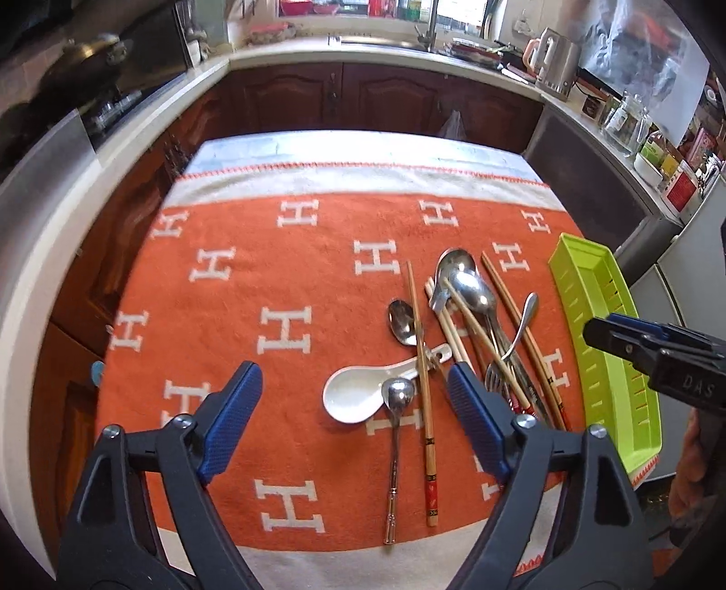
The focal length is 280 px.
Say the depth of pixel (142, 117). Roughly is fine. 32 cm
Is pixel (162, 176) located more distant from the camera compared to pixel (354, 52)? No
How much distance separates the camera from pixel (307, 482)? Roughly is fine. 17 cm
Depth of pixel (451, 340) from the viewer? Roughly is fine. 24 cm
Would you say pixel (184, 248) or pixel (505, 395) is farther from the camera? Pixel (184, 248)
